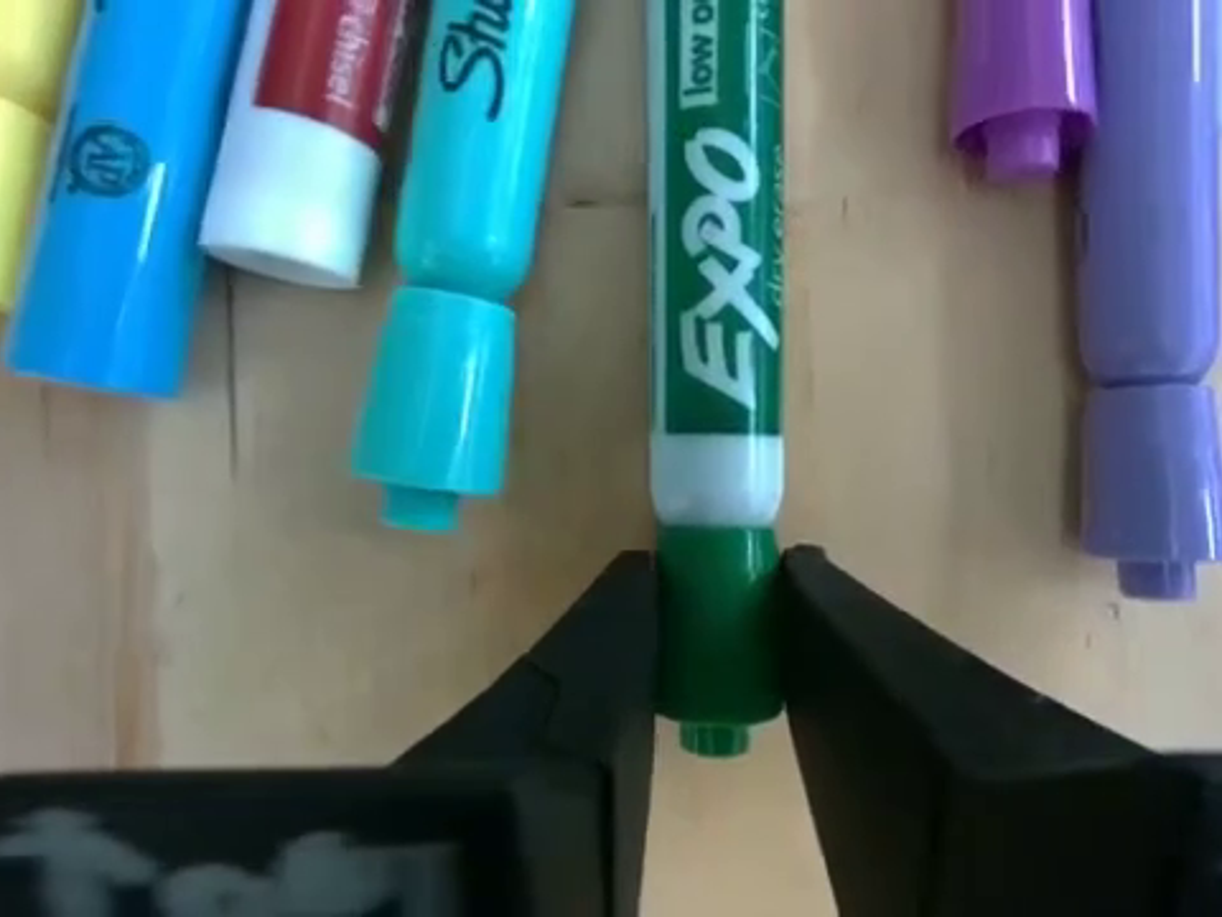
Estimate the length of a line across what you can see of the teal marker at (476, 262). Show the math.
Real size: about 1.6 cm
Edge pixels: (396, 251), (524, 270)
Apparent size = sqrt((524 - 396)^2 + (270 - 251)^2) = 129 px
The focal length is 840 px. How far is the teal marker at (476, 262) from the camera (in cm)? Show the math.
Distance from the camera = focal length * real size / apparent size = 840 * 1.6 / 129 = 10.4 cm
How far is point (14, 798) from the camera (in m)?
0.036
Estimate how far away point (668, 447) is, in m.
0.098
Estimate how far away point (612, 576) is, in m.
0.098
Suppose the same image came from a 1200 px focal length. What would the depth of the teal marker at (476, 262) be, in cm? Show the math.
Distance from the camera = focal length * real size / apparent size = 1200 * 1.6 / 129 = 14.9 cm
